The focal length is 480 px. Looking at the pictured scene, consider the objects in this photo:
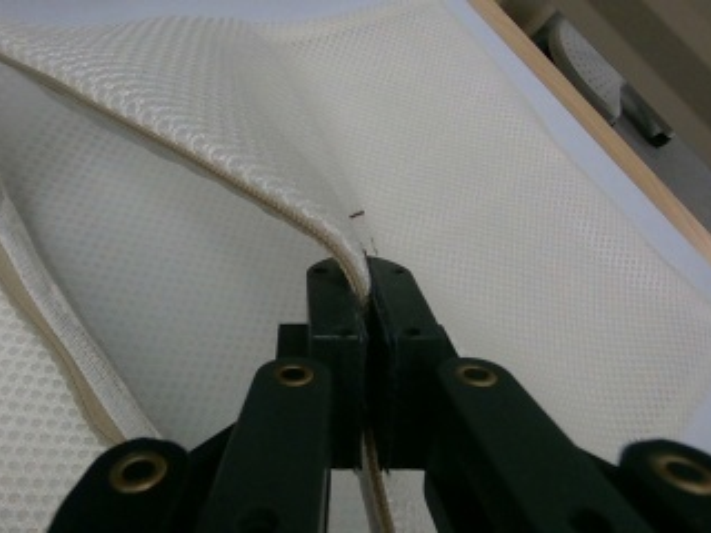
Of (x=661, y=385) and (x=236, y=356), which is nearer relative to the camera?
(x=236, y=356)

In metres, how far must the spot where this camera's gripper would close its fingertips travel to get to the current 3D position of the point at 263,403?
0.052

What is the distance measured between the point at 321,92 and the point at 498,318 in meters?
0.145

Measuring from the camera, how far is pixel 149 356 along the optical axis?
0.154 meters

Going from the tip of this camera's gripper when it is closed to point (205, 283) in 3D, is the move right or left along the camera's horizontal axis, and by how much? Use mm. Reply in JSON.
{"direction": "left", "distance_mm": 54}

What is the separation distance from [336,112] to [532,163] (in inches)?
5.05

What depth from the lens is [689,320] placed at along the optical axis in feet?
0.936

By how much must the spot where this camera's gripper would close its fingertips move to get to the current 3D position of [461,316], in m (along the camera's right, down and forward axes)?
(0.048, 0.016, 0.111)

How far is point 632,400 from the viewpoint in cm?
24.7

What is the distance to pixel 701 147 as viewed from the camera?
1193 millimetres

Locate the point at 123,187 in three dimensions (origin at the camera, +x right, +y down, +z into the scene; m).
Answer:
(-0.089, -0.030, 0.177)

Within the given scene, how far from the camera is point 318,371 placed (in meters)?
0.071

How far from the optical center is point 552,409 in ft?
0.728

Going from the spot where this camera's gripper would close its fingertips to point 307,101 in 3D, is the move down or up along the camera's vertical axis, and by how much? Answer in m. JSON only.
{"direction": "up", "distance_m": 0.091}

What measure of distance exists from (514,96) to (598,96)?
1.504 m

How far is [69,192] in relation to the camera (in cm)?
16.7

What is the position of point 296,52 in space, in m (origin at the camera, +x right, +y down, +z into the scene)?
(-0.032, -0.116, 0.259)

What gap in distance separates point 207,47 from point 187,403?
0.541 ft

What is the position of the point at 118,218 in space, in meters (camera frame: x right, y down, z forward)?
(-0.087, -0.018, 0.171)

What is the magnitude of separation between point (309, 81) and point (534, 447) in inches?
9.16

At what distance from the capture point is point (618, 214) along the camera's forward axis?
0.992 ft

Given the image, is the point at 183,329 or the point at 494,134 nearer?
the point at 183,329

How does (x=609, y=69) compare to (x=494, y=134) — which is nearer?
(x=494, y=134)

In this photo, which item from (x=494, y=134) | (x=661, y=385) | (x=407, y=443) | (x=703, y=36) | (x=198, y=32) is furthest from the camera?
(x=703, y=36)

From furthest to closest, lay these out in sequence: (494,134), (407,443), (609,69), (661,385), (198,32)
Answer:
(609,69)
(494,134)
(661,385)
(198,32)
(407,443)

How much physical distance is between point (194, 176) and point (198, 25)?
91mm

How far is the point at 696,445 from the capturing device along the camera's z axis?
255 millimetres
